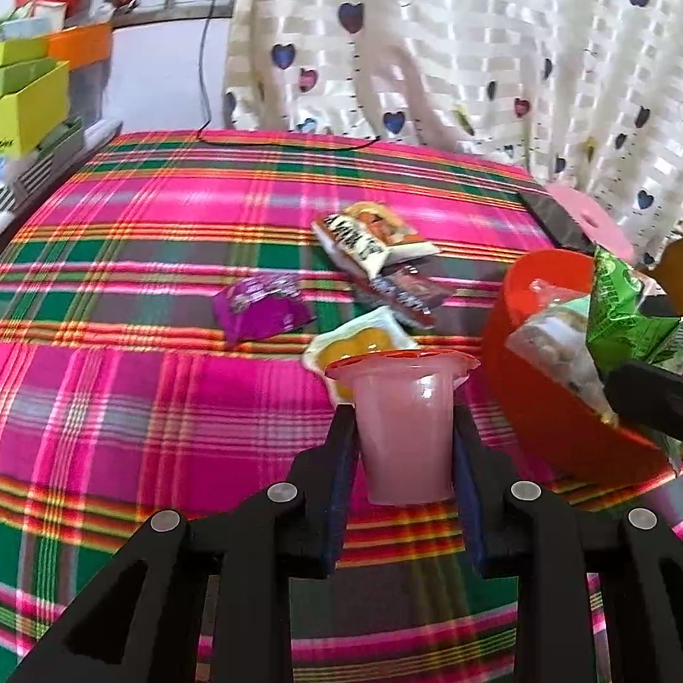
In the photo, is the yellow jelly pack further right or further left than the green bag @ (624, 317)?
left
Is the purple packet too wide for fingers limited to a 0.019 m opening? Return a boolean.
True
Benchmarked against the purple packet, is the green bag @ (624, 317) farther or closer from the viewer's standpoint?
closer
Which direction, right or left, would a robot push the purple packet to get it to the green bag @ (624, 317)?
right
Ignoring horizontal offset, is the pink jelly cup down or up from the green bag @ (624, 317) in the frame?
down
